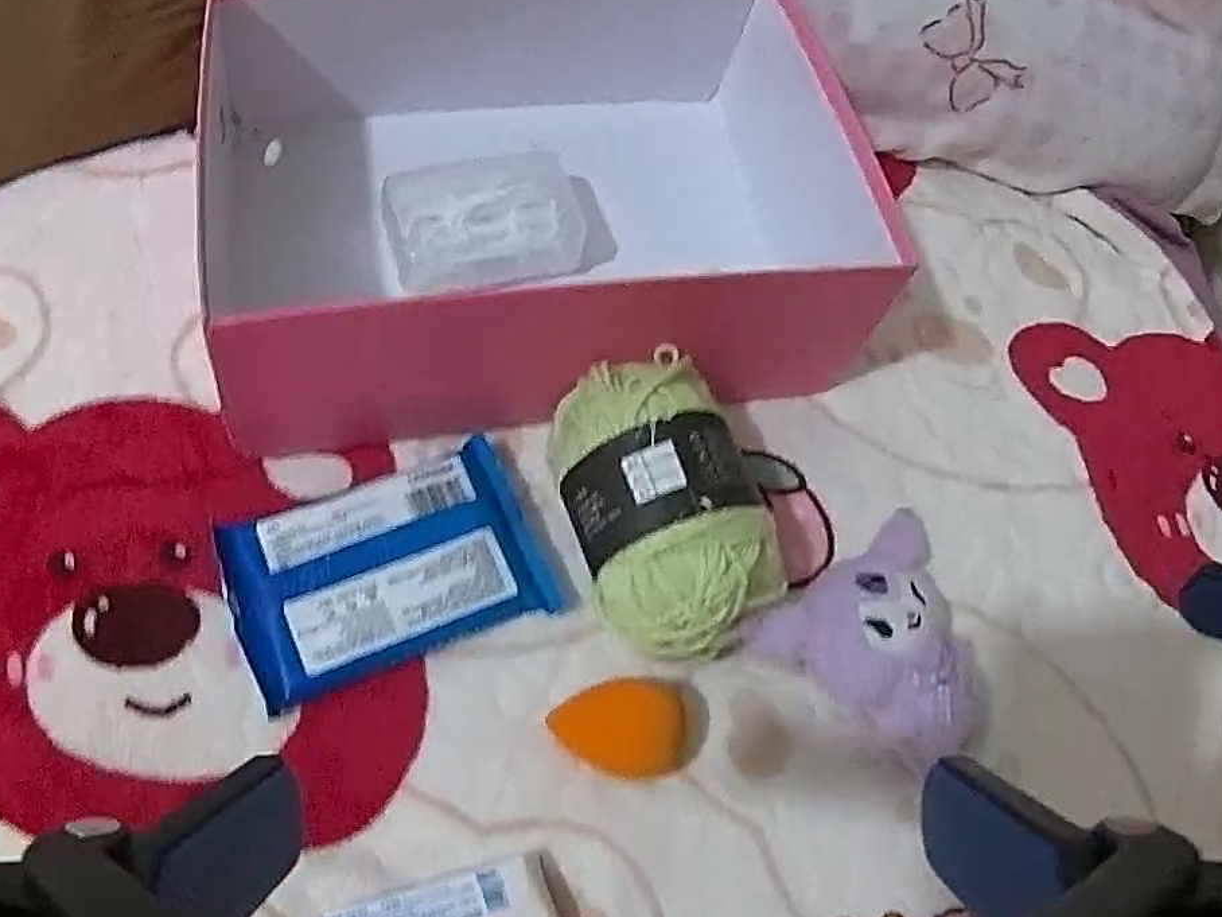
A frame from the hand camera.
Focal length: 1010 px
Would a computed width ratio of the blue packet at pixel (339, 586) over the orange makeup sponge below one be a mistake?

Yes

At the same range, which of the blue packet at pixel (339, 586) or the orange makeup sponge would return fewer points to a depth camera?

The orange makeup sponge

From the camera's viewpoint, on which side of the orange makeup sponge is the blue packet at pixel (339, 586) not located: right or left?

Right

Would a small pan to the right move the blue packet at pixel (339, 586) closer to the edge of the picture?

Yes

